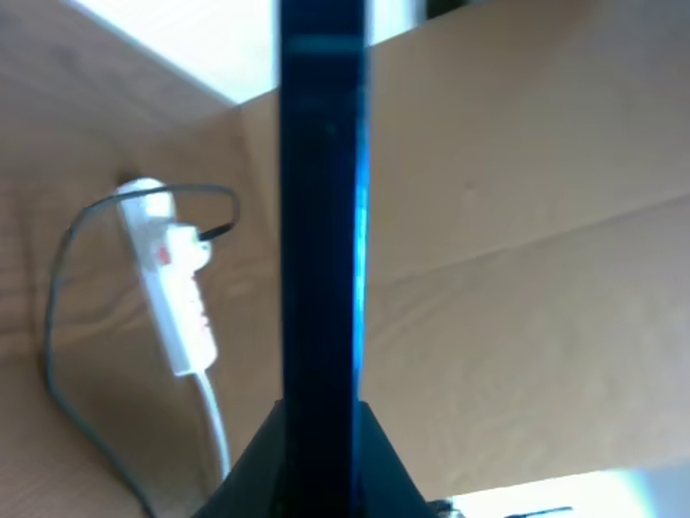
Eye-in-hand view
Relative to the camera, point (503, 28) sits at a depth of 81 cm.
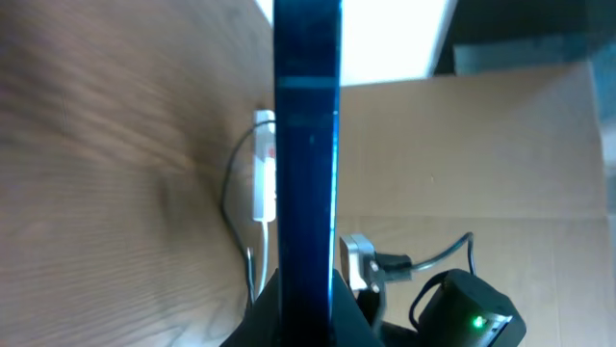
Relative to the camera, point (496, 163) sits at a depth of 88 cm.
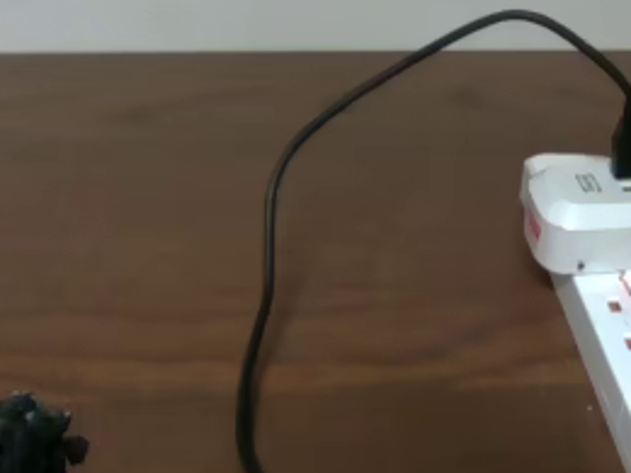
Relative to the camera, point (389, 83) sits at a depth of 55 cm.
